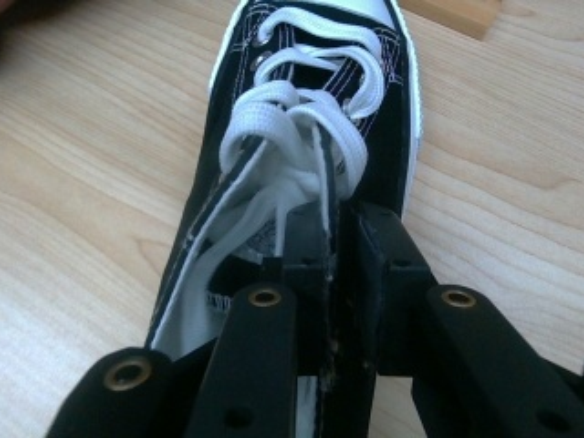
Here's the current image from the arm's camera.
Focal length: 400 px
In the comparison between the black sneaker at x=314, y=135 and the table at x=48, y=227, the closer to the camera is the black sneaker.
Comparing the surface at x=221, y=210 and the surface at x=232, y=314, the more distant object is the surface at x=221, y=210.
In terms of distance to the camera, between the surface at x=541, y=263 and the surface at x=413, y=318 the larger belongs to the surface at x=541, y=263.
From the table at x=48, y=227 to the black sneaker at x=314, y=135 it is 5.4 in.
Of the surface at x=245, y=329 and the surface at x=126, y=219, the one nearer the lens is the surface at x=245, y=329.
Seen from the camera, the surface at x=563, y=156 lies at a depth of 7.4 in.
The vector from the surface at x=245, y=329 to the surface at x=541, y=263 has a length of 6.1 in.
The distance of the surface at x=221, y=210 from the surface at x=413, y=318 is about 1.9 in.
